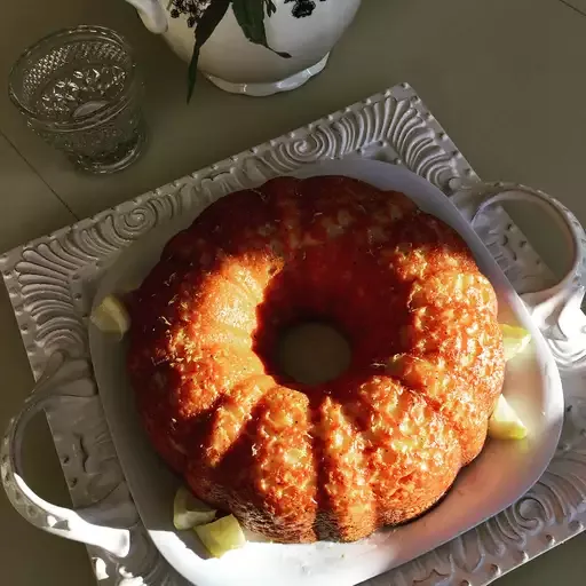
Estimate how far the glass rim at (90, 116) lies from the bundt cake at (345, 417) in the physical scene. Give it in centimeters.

About 31.7 centimetres apart.

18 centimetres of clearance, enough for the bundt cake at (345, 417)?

No

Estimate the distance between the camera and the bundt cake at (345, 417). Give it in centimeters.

About 73.1 centimetres from the camera.

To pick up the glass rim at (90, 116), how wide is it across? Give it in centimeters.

Approximately 9.7 centimetres.

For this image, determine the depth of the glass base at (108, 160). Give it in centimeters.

I'd estimate 93.6 centimetres.

